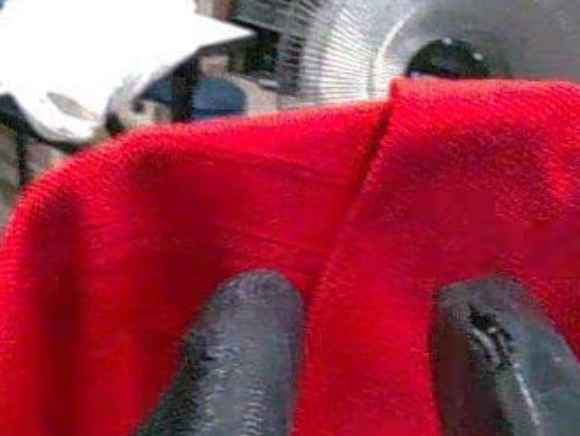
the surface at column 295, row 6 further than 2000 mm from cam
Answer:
No
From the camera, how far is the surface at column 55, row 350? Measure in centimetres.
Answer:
11.4
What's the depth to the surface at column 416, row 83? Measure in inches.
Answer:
4.4
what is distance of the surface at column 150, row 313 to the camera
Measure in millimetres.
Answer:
116
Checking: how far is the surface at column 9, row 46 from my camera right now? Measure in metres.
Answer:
0.695
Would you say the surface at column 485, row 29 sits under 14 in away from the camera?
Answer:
No
